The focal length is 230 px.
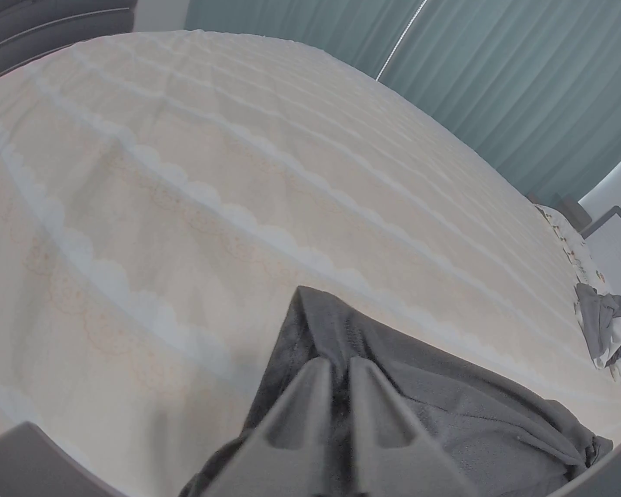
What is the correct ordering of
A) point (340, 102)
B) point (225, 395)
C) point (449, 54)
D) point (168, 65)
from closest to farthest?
point (225, 395), point (168, 65), point (340, 102), point (449, 54)

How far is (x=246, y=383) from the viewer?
0.089 m

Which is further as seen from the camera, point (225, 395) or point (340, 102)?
point (340, 102)

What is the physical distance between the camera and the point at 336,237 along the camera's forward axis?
160 mm

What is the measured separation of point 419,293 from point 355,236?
6.6 centimetres

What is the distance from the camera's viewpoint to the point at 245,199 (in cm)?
14.8

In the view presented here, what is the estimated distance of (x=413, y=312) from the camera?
145 millimetres

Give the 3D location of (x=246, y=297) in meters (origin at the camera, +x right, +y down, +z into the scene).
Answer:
(-0.032, 0.025, 0.112)

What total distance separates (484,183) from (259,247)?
2.226ft

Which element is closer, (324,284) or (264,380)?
(264,380)

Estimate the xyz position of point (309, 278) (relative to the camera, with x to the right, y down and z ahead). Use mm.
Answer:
(-1, 18, 132)

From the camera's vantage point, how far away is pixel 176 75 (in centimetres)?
22.1

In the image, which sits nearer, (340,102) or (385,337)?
(385,337)

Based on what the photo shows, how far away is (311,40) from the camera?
111.5cm

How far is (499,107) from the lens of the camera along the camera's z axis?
3.035 ft

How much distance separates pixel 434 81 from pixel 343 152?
135.4cm

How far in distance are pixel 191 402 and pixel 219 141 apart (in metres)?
0.180

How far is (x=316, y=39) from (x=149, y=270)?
165.8cm

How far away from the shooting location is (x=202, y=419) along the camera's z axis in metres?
0.074

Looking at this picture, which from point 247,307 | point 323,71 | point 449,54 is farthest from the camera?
point 449,54

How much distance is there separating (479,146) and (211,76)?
1.561 m

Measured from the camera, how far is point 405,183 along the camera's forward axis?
0.850ft

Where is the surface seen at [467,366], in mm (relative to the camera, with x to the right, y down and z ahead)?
(105, 82, 121)
